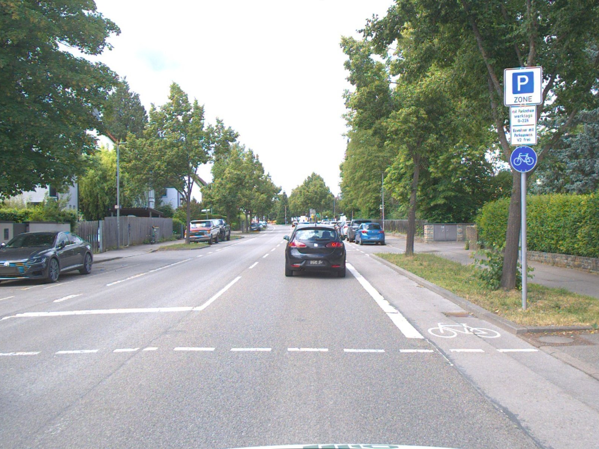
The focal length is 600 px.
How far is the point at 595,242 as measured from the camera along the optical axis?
16204 millimetres

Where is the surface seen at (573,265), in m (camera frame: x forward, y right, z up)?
(17.57, 8.08, -1.14)

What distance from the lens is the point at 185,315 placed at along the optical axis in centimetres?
1008

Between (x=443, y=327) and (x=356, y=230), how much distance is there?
36956 millimetres

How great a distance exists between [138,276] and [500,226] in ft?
46.2

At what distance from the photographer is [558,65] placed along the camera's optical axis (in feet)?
37.7

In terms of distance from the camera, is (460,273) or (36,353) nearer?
(36,353)

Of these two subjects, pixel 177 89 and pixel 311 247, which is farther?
pixel 177 89

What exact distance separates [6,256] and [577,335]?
1427 cm

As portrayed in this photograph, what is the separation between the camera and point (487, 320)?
31.6ft

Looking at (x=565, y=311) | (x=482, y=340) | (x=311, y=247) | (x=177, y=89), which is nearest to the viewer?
(x=482, y=340)

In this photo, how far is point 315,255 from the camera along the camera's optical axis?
16.1m

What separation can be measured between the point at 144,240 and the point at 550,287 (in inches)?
1386

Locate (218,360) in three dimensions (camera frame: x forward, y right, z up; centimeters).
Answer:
(678, -90, -144)

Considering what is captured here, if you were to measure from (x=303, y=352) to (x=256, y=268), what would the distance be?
12.7 m

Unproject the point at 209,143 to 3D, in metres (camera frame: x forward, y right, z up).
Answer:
(41.16, -6.06, 5.20)

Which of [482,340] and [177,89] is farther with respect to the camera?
[177,89]

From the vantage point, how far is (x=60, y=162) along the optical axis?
23236mm

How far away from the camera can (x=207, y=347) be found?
7.41 metres

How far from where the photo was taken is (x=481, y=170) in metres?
39.7

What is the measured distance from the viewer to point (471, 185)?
40151mm

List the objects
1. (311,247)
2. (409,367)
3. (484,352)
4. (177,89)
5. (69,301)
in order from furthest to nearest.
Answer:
(177,89) > (311,247) > (69,301) > (484,352) > (409,367)

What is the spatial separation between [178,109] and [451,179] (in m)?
18.5
